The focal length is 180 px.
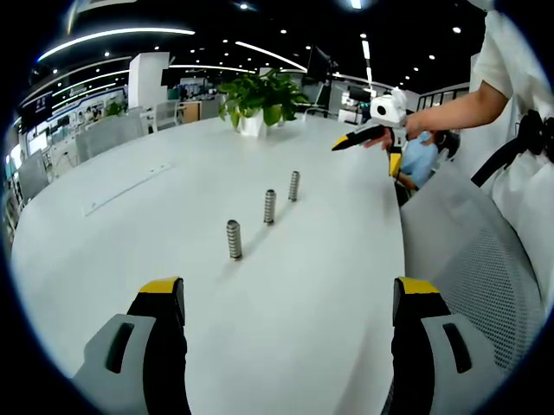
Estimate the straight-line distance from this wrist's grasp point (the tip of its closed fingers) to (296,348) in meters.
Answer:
0.083

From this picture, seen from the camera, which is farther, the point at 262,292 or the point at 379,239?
the point at 379,239

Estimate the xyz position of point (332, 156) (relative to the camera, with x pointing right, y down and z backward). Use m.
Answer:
(0.164, -0.157, -0.607)

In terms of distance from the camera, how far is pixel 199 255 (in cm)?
21.5

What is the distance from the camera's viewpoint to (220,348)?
123 mm

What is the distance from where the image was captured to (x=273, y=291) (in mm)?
188

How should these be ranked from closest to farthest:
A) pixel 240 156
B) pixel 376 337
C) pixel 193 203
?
pixel 376 337 < pixel 193 203 < pixel 240 156

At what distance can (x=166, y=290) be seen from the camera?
2.90 inches

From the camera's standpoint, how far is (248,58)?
15.467 ft

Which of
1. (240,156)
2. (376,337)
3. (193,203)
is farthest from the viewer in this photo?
(240,156)

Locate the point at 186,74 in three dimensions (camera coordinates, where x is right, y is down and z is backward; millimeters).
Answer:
(-3266, -4221, -4323)

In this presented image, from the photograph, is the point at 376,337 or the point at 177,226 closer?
the point at 376,337

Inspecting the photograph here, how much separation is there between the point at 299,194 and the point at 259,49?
5.975 m

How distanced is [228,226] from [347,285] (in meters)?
0.157

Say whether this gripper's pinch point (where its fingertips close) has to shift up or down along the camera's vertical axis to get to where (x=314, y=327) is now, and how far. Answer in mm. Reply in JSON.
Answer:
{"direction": "down", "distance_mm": 69}

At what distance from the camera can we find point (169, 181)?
14.19 inches

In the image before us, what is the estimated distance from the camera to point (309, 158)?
562 mm

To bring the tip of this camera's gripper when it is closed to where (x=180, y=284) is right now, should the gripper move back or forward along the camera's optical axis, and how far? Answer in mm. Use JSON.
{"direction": "back", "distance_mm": 26}

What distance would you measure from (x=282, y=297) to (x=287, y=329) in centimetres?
3.9

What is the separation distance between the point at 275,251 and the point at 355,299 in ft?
0.399

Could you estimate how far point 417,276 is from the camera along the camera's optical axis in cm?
22.1

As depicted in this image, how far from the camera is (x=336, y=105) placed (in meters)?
5.127

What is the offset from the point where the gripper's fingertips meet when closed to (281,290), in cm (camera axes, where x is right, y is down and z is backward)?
(-0.8, 4.1, -7.6)

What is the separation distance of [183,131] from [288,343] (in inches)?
37.64

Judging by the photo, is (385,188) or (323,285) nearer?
(323,285)

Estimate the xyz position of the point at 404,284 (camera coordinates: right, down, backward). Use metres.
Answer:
(0.069, 0.048, -0.083)

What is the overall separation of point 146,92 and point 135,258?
5.879 metres
